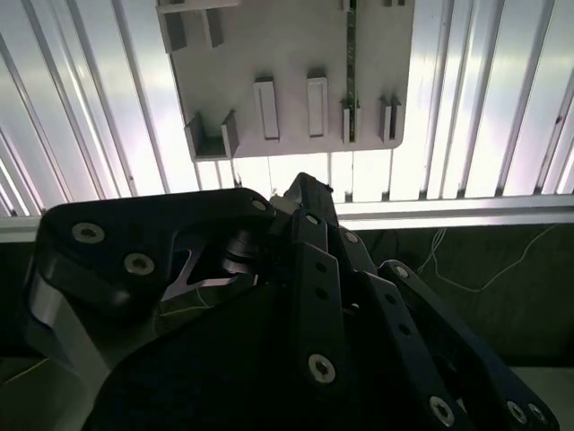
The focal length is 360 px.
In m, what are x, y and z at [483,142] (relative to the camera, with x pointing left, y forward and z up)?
(-0.196, 0.348, 0.070)

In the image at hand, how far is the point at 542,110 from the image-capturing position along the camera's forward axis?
0.329 meters

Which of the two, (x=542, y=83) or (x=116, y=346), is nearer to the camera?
(x=116, y=346)

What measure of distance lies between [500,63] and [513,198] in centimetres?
14.5

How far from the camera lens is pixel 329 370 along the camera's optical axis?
6.7 cm

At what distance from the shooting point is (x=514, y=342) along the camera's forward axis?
167.8cm

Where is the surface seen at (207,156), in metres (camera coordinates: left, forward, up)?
(0.071, 0.323, 0.051)

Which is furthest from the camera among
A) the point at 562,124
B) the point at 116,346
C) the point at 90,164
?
the point at 90,164

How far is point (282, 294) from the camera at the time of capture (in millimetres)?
90

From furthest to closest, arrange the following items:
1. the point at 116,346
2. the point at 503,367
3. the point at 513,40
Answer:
1. the point at 513,40
2. the point at 503,367
3. the point at 116,346

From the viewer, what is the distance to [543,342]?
1674mm

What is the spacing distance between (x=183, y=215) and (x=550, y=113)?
375mm

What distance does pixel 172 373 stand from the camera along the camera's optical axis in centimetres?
6.0

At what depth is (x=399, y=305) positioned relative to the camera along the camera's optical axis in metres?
0.096

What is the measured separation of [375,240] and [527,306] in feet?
2.606

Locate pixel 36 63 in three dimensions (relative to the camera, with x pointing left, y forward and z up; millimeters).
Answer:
(233, 329, 140)

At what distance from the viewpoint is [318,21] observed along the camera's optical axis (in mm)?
293

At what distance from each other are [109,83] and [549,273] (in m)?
1.718

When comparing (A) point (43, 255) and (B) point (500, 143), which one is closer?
(A) point (43, 255)

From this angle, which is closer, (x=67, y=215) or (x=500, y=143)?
(x=67, y=215)

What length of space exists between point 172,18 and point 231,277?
0.250m

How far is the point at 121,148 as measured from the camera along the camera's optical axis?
14.63 inches

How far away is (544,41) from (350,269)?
31.6 cm
